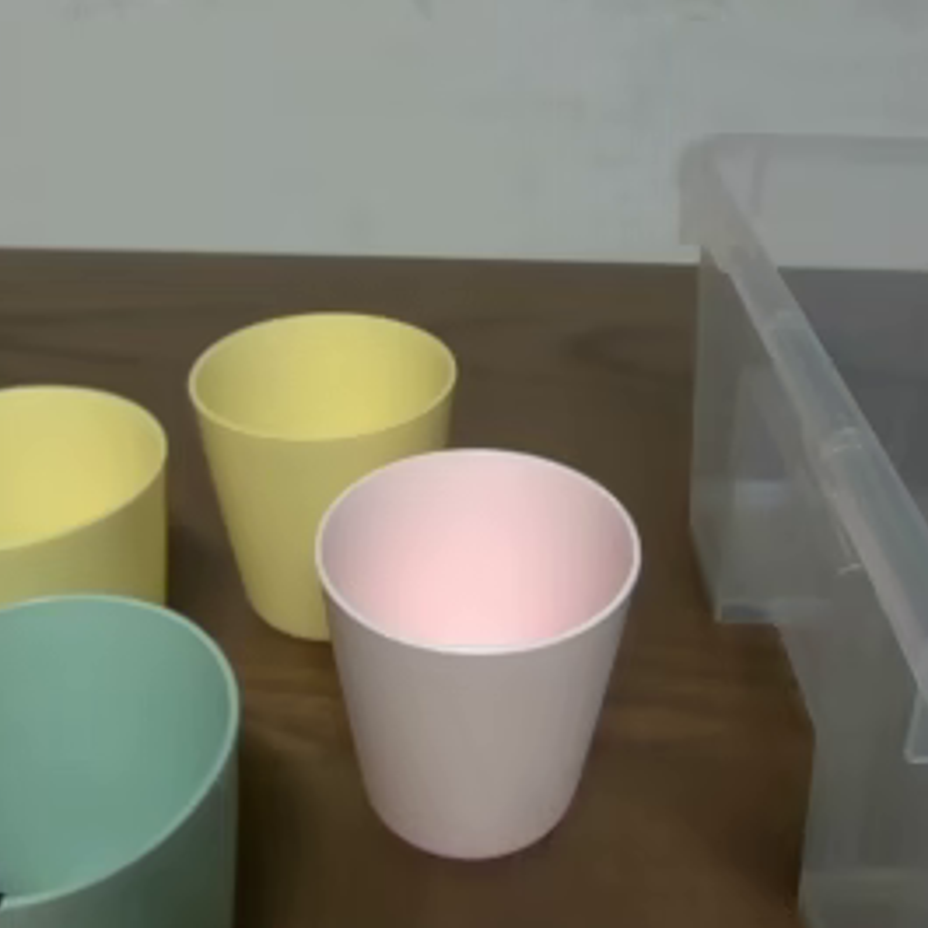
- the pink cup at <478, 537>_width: 65 mm.
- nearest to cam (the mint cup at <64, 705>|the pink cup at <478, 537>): The mint cup.
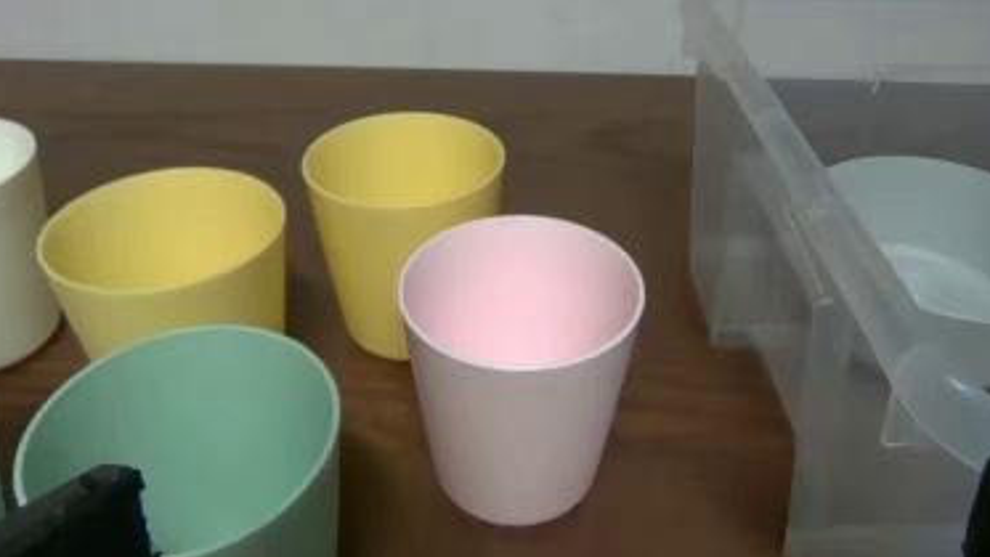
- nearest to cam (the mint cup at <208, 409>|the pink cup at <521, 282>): The mint cup.
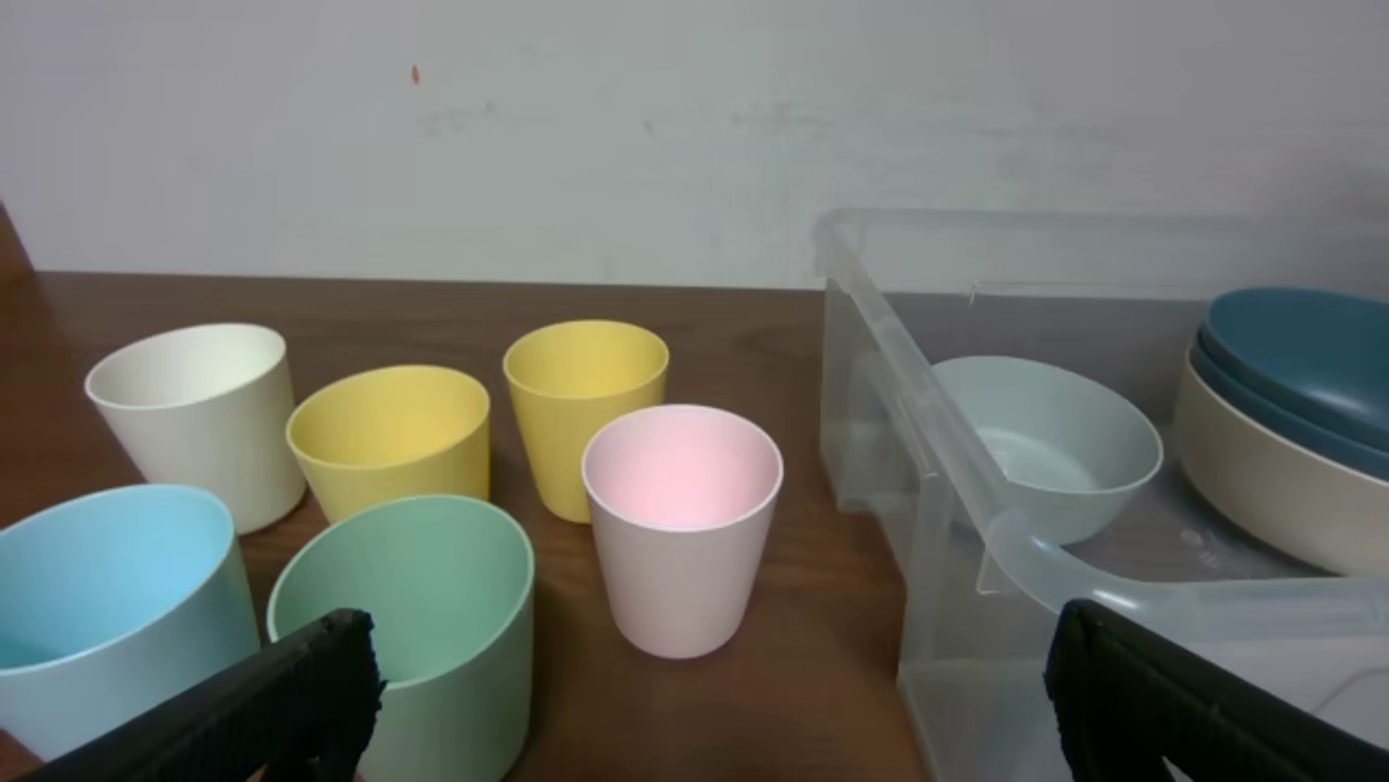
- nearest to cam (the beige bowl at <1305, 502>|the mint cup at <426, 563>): The mint cup.
